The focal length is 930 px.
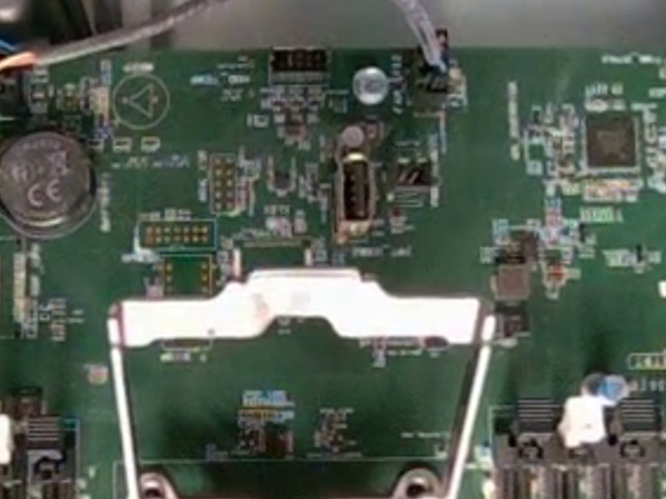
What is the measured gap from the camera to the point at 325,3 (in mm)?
230

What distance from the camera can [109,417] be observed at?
0.189 metres

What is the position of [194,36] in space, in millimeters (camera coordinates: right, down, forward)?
(-33, -49, 222)

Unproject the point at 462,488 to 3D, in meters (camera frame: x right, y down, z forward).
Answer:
(0.027, 0.050, 0.193)

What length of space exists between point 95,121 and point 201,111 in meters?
0.023

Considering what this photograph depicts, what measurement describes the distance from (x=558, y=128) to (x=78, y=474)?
0.127 metres

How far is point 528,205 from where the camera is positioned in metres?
0.208

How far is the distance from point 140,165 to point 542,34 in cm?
10.1

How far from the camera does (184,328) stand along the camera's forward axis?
141 mm

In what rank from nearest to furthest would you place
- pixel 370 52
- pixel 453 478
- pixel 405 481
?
pixel 453 478
pixel 405 481
pixel 370 52

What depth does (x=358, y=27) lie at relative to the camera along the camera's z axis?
229 mm

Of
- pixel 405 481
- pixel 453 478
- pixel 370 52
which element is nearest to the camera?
pixel 453 478

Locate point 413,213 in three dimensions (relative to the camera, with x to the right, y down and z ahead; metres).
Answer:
(0.017, -0.007, 0.205)

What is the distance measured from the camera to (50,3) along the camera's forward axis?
0.218 m

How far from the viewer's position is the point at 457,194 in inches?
8.15

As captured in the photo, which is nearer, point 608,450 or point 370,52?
point 608,450

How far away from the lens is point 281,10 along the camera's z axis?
0.748 ft

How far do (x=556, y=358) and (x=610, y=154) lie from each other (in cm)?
4.6

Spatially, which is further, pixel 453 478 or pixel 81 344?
pixel 81 344

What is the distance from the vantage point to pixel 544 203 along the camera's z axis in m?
0.209

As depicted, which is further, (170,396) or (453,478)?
(170,396)

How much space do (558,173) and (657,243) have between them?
2.6 cm

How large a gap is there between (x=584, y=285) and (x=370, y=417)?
5.4cm
